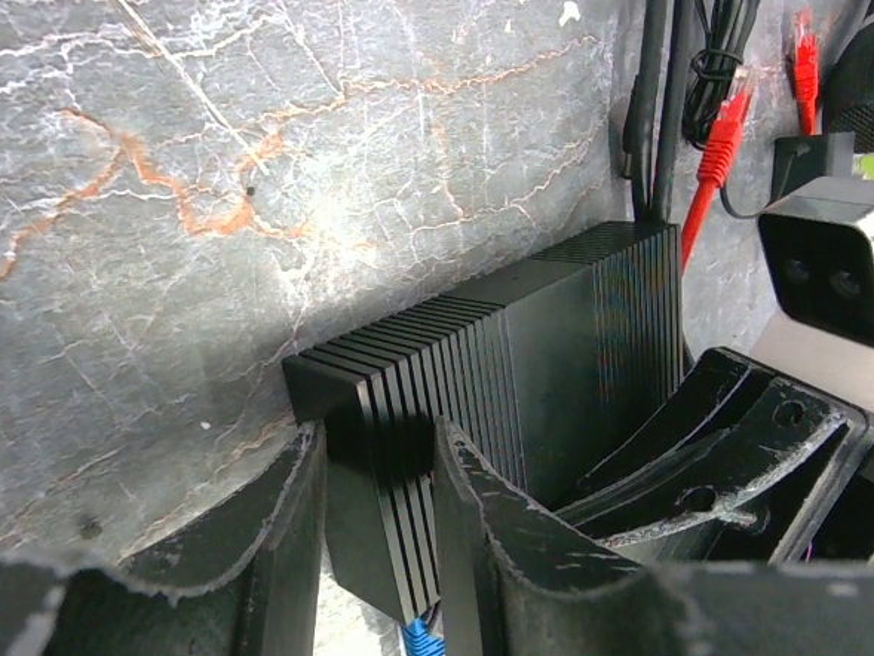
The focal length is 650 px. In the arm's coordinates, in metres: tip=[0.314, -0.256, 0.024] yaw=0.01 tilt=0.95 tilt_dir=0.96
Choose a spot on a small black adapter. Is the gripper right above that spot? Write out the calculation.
Small black adapter: pixel (810, 156)
Where the gripper would land: (378, 438)
Gap right in the picture ≈ 0.267 m
Gap up in the picture ≈ 0.090 m
Picture right, in the arm's axes = (cos(yaw), sin(yaw)) = (cos(0.01), sin(0.01)) = (1.000, 0.010)
Picture up, in the arm's axes = (-sin(yaw), cos(yaw)) = (-0.010, 1.000)
Move = gap right · picture right + gap up · picture up = 0.267 · (1.000, 0.010) + 0.090 · (-0.010, 1.000) = (0.266, 0.093) m
Target = tip + move = (0.314, -0.256) + (0.266, 0.093) = (0.580, -0.163) m
Length of the move = √(0.266² + 0.093²) = 0.282 m
Lined up (within 0.02 m)? 0.282 ≥ 0.02, so no
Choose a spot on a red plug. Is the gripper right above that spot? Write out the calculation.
Red plug: pixel (732, 115)
Where the gripper would land: (378, 438)
Gap right in the picture ≈ 0.160 m
Gap up in the picture ≈ 0.093 m
Picture right, in the arm's axes = (cos(yaw), sin(yaw)) = (cos(0.01), sin(0.01)) = (1.000, 0.010)
Picture up, in the arm's axes = (-sin(yaw), cos(yaw)) = (-0.010, 1.000)
Move = gap right · picture right + gap up · picture up = 0.160 · (1.000, 0.010) + 0.093 · (-0.010, 1.000) = (0.159, 0.095) m
Target = tip + move = (0.314, -0.256) + (0.159, 0.095) = (0.473, -0.161) m
Length of the move = √(0.159² + 0.095²) = 0.185 m
Lined up (within 0.02 m)? 0.185 ≥ 0.02, so no
